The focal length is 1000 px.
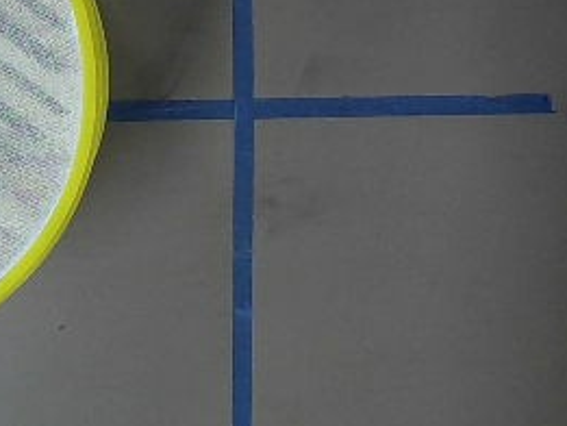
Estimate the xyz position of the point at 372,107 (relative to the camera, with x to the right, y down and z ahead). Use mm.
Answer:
(43, -52, 507)

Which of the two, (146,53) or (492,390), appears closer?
(146,53)

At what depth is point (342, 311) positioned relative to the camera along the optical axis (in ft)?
1.712

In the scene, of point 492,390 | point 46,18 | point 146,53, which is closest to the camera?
point 46,18

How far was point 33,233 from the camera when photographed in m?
0.400

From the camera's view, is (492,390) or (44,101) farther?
(492,390)

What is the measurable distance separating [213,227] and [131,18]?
0.111 m

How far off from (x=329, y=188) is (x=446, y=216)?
0.061 metres

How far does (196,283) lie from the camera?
508 millimetres

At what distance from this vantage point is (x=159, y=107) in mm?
491

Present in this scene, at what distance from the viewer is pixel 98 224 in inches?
19.51

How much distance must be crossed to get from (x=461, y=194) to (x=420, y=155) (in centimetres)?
2.9

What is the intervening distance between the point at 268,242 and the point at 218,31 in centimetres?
10.8

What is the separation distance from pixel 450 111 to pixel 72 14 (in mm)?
217

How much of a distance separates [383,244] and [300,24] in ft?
0.387

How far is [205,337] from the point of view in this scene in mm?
513

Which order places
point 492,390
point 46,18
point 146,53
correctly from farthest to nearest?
point 492,390 → point 146,53 → point 46,18

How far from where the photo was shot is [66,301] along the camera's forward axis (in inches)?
19.65

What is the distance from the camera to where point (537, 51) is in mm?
516

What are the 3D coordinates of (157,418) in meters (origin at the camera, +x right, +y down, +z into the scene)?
(-0.065, 0.106, 0.516)

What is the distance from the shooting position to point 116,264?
0.500m

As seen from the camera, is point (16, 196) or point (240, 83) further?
point (240, 83)

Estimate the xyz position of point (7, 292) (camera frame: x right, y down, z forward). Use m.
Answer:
(-0.104, 0.030, 0.372)
